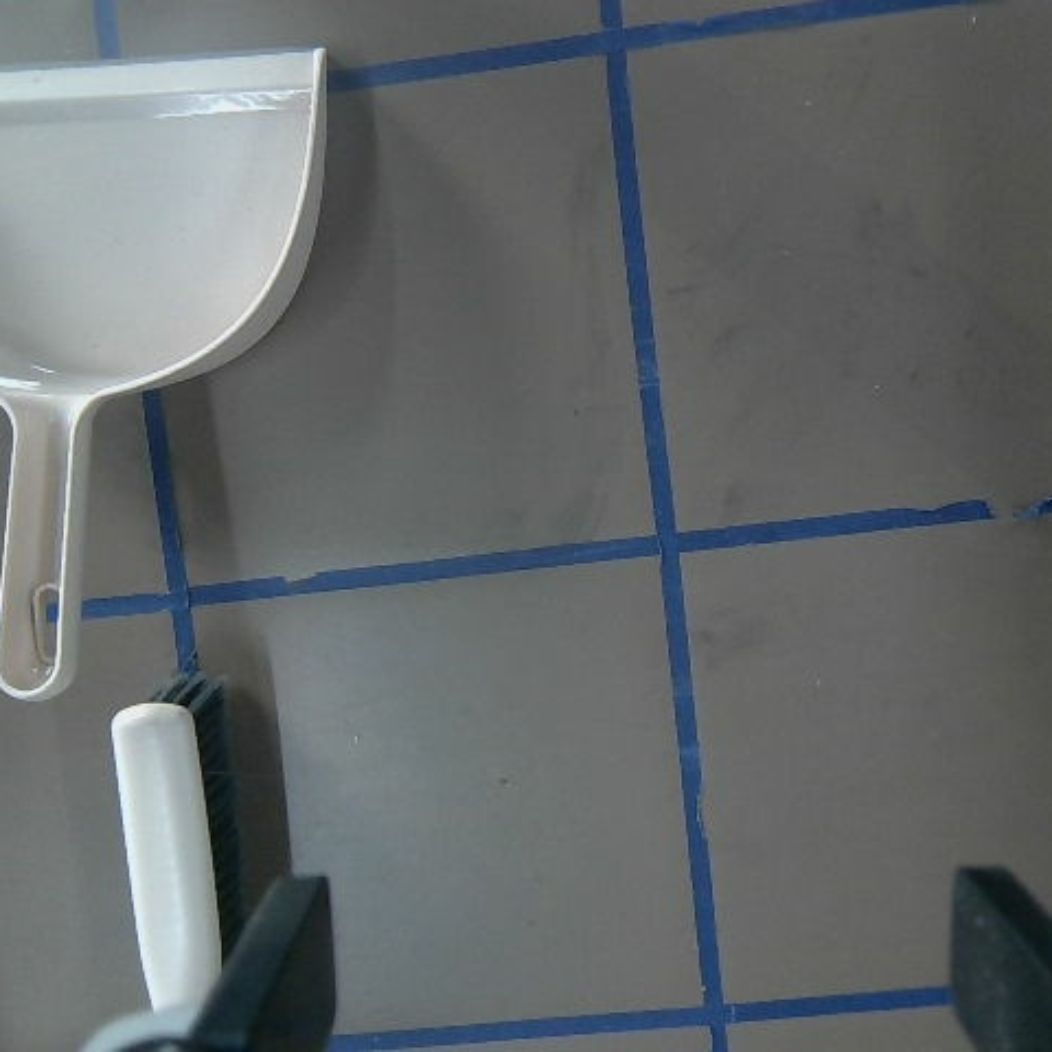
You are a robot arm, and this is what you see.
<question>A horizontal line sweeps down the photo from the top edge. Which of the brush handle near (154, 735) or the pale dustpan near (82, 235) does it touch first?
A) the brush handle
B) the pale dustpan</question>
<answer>B</answer>
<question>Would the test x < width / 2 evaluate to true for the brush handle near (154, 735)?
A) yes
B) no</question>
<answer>A</answer>
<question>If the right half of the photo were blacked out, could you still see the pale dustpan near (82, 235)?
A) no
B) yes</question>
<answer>B</answer>
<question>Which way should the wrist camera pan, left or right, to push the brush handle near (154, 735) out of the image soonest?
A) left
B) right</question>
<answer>B</answer>
